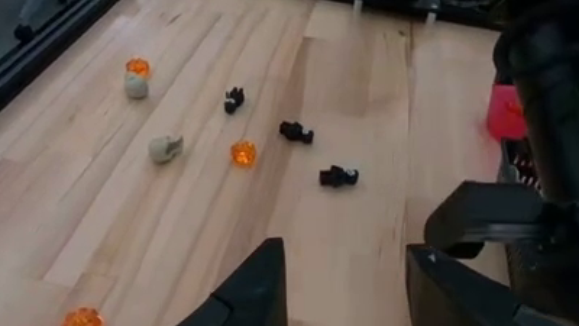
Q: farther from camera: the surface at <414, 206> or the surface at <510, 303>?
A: The surface at <414, 206>
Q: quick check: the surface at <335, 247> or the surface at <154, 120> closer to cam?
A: The surface at <335, 247>
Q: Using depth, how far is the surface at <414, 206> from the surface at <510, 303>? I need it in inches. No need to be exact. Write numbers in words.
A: Thirteen inches
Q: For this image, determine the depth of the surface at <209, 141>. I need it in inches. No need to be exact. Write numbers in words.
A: Eighteen inches
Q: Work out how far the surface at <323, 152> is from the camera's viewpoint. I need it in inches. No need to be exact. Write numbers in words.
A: Eighteen inches
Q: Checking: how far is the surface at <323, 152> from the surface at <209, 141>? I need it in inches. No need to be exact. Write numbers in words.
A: Four inches
